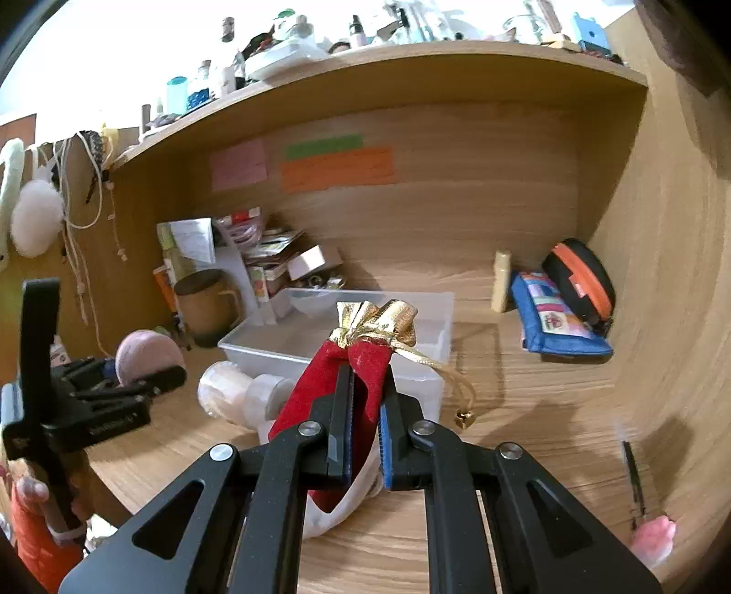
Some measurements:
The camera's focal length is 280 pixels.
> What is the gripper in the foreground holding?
A red drawstring pouch with a gold top.
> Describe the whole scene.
A dark gripper reaches over a light wooden desk with a clear plastic bin, a brown mug, papers and a few cases on it. Bottles and other items crowd a curved shelf above, and coloured paper notes are stuck to the back panel. Another gripper-like device and part of a hand show at the left.
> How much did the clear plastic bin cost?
Can't tell from the photo.
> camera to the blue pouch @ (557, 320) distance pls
Around 28.6 centimeters.
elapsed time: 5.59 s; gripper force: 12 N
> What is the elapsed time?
5.59 s
